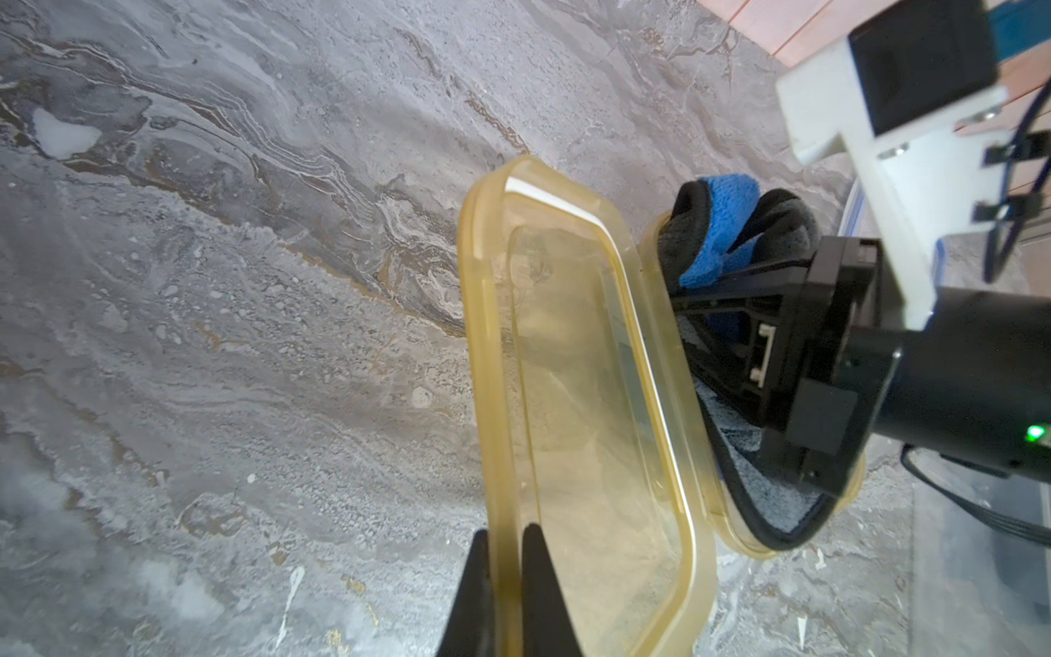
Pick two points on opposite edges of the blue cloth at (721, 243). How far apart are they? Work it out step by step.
Actual span ≈ 4.8 cm
Endpoints: (713, 282), (738, 174)
Span in pixels = √((738 - 713)² + (282 - 174)²) = 111 px
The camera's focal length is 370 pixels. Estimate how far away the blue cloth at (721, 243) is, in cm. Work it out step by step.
Distance = focal length · actual span / span in pixels = 370 · 4.8 / 111 = 16.0 cm
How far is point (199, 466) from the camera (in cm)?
15.1
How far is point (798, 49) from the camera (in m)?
0.396
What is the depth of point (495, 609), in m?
0.067
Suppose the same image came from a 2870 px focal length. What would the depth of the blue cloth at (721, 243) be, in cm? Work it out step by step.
Distance = focal length · actual span / span in pixels = 2870 · 4.8 / 111 = 124.1 cm
